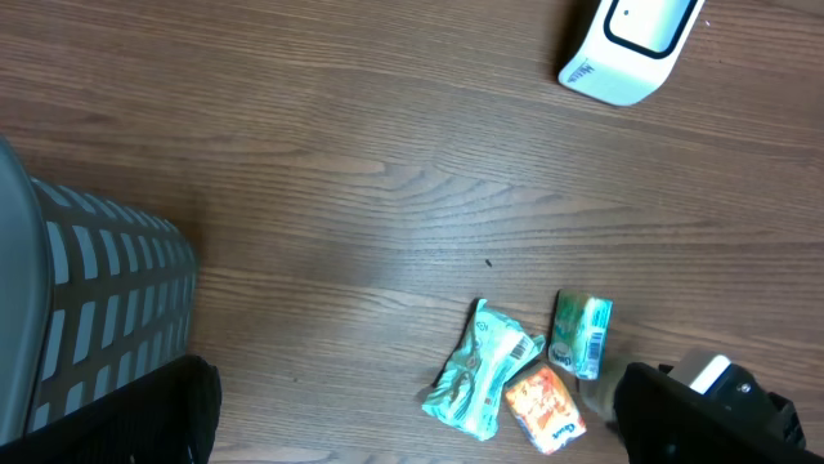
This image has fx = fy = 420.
1. What is the distance that the fingertips are from the pale green plastic packet at pixel (496, 349), in meters? No need to be exact. Answer in a sentence.
The gap from the gripper tips to the pale green plastic packet at pixel (496, 349) is around 0.32 m.
2. Left or right of the claw is the black barcode at pixel (596, 339)? Answer in a sentence.
Compared with the jaws, the black barcode at pixel (596, 339) is off to the right.
3. Determine the axial distance between the fingertips and the black barcode at pixel (596, 339). Give it in meters. No need to be exact. Answer in a sentence.
Ignoring sideways offset, the black barcode at pixel (596, 339) is ahead of the fingertips along the gripper's pointing direction by 0.23 m.
